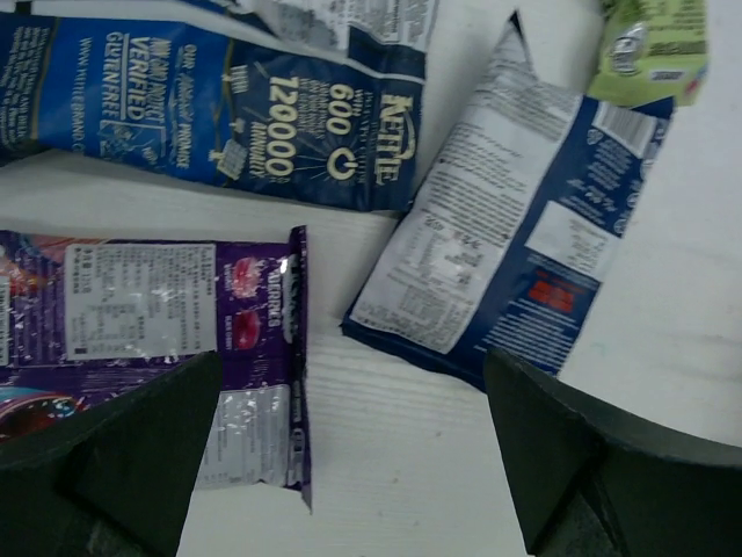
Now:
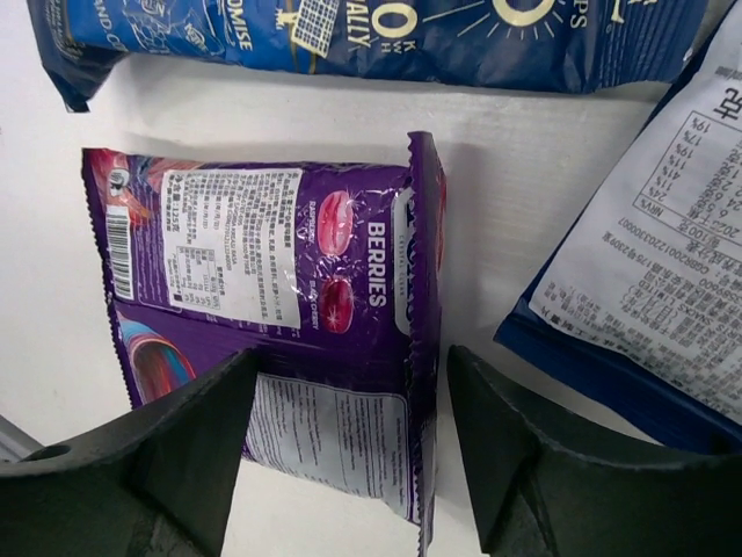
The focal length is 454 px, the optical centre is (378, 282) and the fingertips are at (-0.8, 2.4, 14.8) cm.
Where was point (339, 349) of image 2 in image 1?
[248, 360]
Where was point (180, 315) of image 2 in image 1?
[80, 366]
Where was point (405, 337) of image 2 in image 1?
[289, 344]
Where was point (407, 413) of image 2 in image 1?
[291, 396]
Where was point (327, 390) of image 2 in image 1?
[237, 393]
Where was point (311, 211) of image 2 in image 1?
[226, 271]
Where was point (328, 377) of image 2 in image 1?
[238, 383]
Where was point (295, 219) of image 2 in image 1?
[215, 276]
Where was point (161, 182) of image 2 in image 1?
[64, 253]
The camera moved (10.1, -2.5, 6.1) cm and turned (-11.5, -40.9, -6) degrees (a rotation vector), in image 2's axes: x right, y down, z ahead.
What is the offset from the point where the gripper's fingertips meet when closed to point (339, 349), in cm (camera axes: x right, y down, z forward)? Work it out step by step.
In image 1: (248, 360)
Lens distortion: small
Without the rotation = (248, 360) rotated by (11.5, 40.9, 6) degrees = (586, 270)
Disparity in x = 586 - 339 = 247 px
Pixels from centre = 586 - 378 = 208 px
Depth = (focal length * move right - pixels from centre * move ahead) / disparity = (454 * 10.1 - 208 * 6.1) / 247 = (4585.4 - 1268.8) / 247 = 3316.6 / 247 = 13.4 cm
Right of the camera = (x - centre x) * depth / focal length = (339 - 378) * 13.4 / 454 = -1.2 cm
Down from the camera = (y - centre y) * depth / focal length = (349 - 282) * 13.4 / 454 = 2.0 cm
Offset = (right, down, depth) - fingertips = (-1.2, 2.0, 13.4) - (-0.8, 2.4, 14.8) = (-0.4, -0.4, -1.4) cm
Would closing now pinch that exact spot? maybe
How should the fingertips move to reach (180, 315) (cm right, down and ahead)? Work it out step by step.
In image 1: (80, 366)
Lens distortion: small
Without the rotation = (80, 366) rotated by (11.5, 40.9, 6) degrees = (439, 254)
Disparity in x = 439 - 180 = 259 px
Pixels from centre = 439 - 378 = 61 px
Depth = (focal length * move right - pixels from centre * move ahead) / disparity = (454 * 10.1 - 61 * 6.1) / 259 = (4585.4 - 372.1) / 259 = 4213.3 / 259 = 16.3 cm
Right of the camera = (x - centre x) * depth / focal length = (180 - 378) * 16.3 / 454 = -7.1 cm
Down from the camera = (y - centre y) * depth / focal length = (315 - 282) * 16.3 / 454 = 1.2 cm
Offset = (right, down, depth) - fingertips = (-7.1, 1.2, 16.3) - (-0.8, 2.4, 14.8) = (-6.3, -1.2, 1.5) cm
Would closing now pinch that exact spot? no
